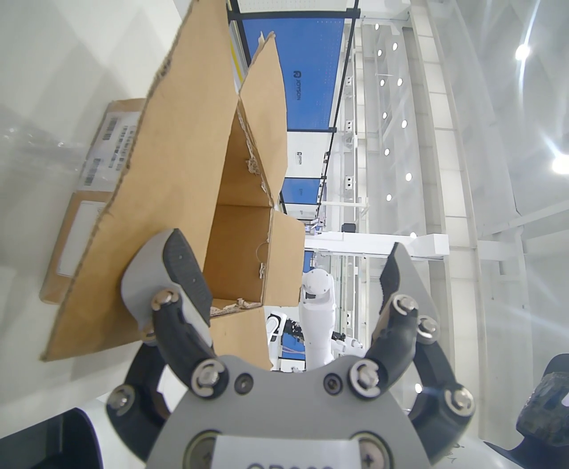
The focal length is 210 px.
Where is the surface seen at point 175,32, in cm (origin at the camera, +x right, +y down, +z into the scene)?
(-19.2, -33.8, 33.0)

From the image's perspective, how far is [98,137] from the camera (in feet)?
0.748

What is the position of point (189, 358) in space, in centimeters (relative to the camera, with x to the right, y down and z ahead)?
(-3.1, 3.9, 6.4)

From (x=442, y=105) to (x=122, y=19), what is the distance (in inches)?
250.10

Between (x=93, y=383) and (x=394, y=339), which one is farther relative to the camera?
(x=93, y=383)

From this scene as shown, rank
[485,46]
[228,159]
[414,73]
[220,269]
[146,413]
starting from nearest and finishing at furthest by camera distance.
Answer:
[146,413] < [228,159] < [220,269] < [485,46] < [414,73]

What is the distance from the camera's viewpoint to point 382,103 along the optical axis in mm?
6268

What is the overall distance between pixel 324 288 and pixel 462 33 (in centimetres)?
692.0

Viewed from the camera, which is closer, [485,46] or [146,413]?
[146,413]

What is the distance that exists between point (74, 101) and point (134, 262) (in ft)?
0.799

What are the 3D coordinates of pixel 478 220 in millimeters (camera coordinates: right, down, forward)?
(3955, -294, 4302)

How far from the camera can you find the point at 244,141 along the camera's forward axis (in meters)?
0.303

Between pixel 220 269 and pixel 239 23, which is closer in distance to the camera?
pixel 220 269

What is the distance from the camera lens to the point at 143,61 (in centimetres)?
27.7

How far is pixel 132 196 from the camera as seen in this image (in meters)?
0.090

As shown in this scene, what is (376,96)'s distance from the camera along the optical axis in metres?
6.373

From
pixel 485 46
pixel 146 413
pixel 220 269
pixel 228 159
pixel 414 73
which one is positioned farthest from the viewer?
pixel 414 73

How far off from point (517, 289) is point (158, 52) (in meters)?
5.903

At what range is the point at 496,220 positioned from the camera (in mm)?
3953

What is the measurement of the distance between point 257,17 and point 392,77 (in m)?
5.804

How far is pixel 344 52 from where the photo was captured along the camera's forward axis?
82.28 inches

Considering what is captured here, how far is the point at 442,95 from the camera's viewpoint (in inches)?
183.83

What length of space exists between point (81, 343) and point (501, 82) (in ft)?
19.918
